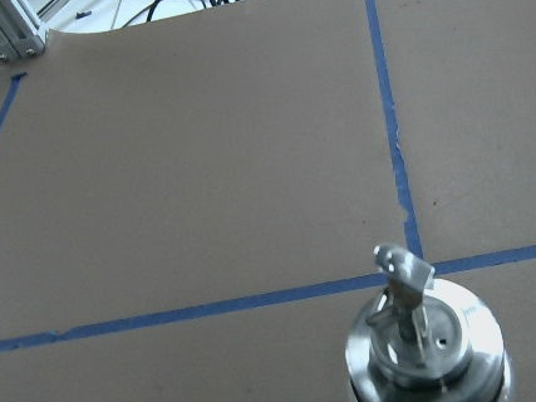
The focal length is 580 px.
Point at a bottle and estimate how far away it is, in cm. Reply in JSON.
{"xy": [431, 377], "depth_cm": 17.5}
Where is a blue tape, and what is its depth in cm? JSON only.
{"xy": [389, 107], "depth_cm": 50.9}
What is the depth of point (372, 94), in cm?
52.4
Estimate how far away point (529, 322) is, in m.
0.36
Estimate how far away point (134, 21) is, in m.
0.88
